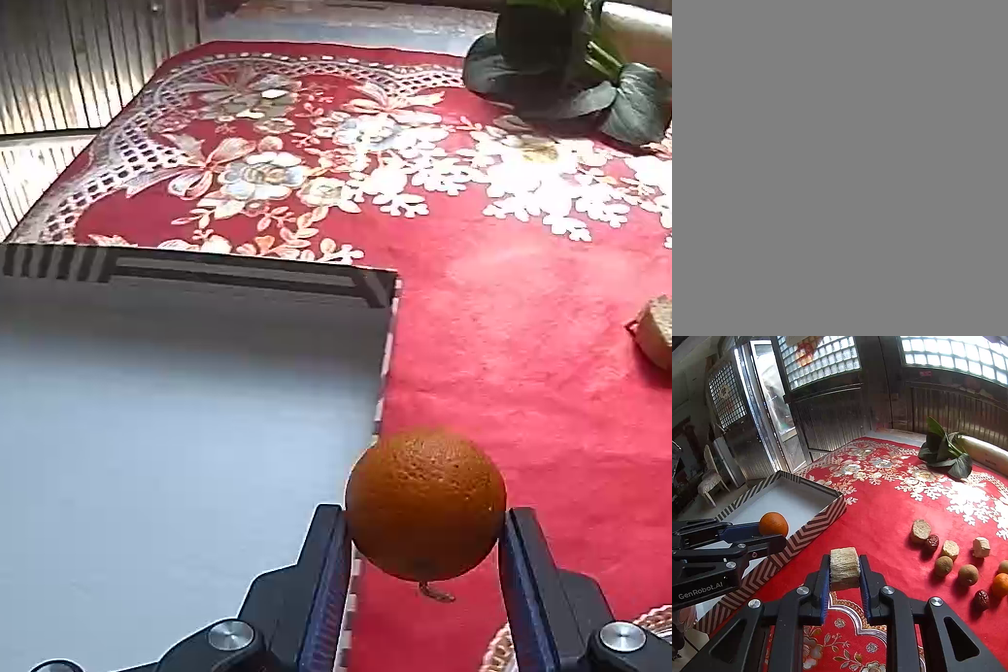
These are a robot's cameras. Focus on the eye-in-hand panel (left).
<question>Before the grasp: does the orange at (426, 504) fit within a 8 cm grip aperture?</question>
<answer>Yes.</answer>
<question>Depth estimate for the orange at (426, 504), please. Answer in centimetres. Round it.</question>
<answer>11 cm.</answer>
